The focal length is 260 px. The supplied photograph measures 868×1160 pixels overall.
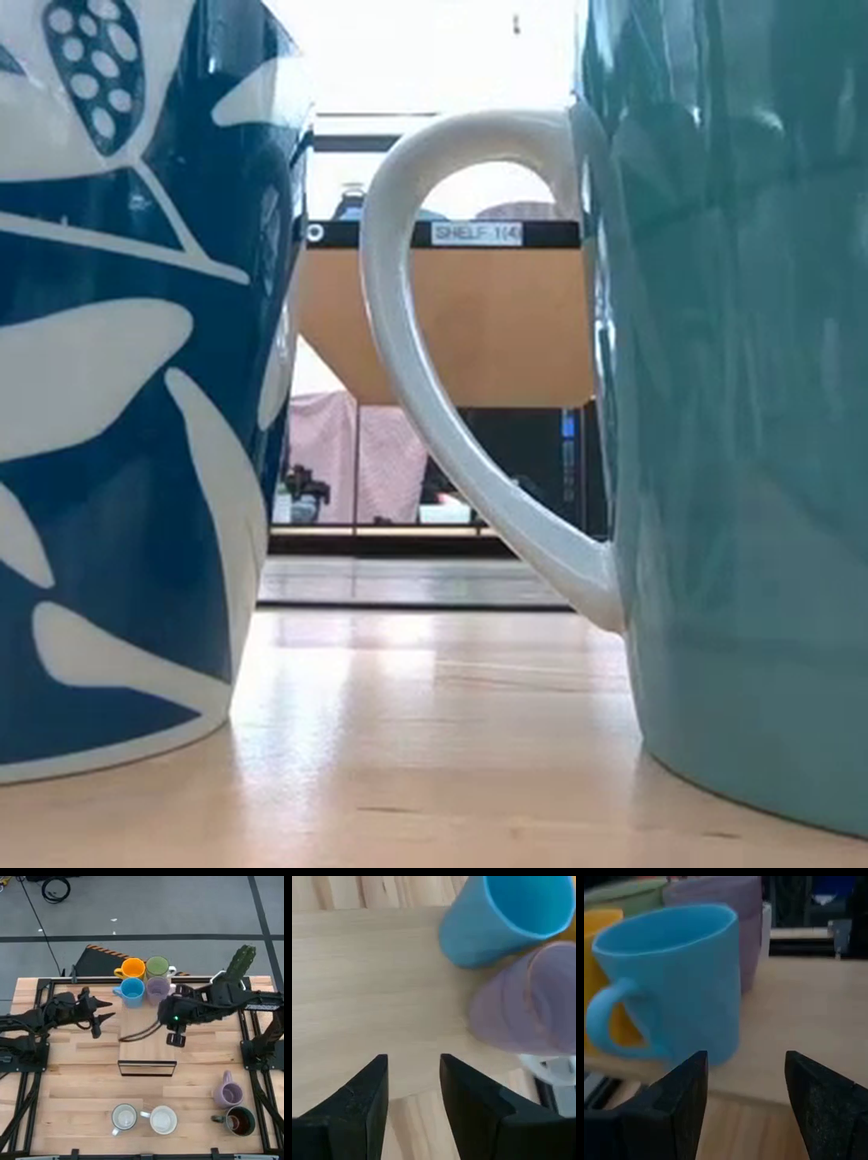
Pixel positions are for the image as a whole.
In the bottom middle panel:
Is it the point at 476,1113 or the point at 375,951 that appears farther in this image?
the point at 375,951

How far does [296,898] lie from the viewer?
1.218ft

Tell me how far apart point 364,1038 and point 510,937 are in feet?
0.508

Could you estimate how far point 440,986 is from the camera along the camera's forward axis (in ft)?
0.928

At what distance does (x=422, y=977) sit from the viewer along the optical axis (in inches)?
10.86

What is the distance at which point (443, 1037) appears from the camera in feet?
0.901

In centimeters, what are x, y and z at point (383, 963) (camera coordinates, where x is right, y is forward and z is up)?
(-5.2, 25.9, 5.6)

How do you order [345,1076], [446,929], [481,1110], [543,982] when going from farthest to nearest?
1. [446,929]
2. [543,982]
3. [345,1076]
4. [481,1110]

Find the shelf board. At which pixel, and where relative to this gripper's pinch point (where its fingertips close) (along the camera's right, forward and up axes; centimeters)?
(316,994), offset (-10.3, 11.7, 4.1)

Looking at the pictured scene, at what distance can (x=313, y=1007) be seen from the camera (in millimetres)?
223

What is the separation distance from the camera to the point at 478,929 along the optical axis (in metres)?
0.227

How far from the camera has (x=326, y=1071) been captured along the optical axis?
0.219 meters

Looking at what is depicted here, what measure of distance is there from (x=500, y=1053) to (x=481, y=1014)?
0.074 metres

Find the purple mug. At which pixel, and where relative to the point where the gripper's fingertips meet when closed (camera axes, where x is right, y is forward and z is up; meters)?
(544,994), offset (0.108, 0.144, 0.040)

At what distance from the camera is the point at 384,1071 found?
85 millimetres

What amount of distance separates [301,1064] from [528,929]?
0.802 feet

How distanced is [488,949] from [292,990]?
0.604 feet

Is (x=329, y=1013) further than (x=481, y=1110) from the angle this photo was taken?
Yes

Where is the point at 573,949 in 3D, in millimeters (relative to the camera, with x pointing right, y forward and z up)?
(109, 221, 55)
